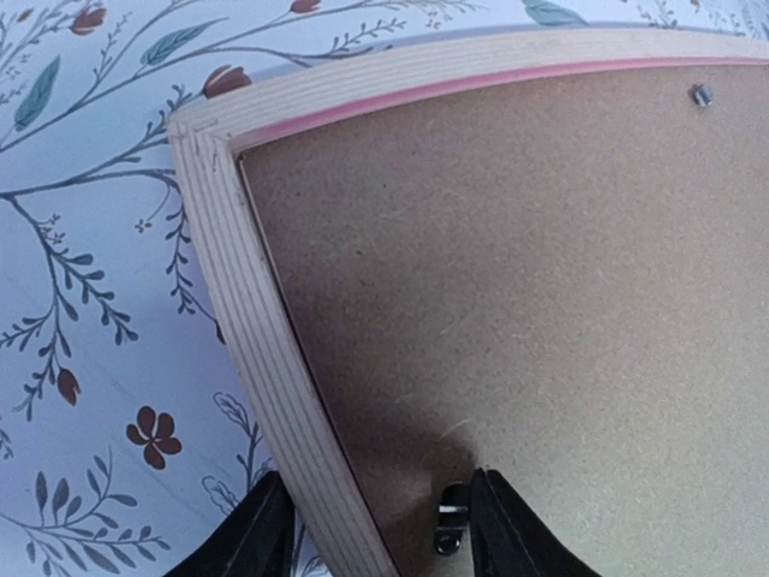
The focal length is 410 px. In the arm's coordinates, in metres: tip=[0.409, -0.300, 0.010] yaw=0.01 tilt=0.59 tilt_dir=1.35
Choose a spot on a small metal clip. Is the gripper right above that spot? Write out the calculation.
Small metal clip: pixel (452, 523)
Where the gripper would land: (380, 485)
Gap right in the picture: about 0.019 m
Gap up in the picture: about -0.011 m
Picture right, in the arm's axes = (cos(yaw), sin(yaw)) = (cos(0.01), sin(0.01)) = (1.000, 0.010)
Picture up, in the arm's axes = (-sin(yaw), cos(yaw)) = (-0.010, 1.000)
Move = gap right * picture right + gap up * picture up = 0.019 * (1.000, 0.010) + (-0.011) * (-0.010, 1.000) = (0.019, -0.011) m
Goal = tip + move = (0.409, -0.300) + (0.019, -0.011) = (0.428, -0.311) m
Length of the move = sqrt(0.019^2 + (-0.011)^2) = 0.022 m
Lined up (within 0.02 m)? 0.022 >= 0.02, so no
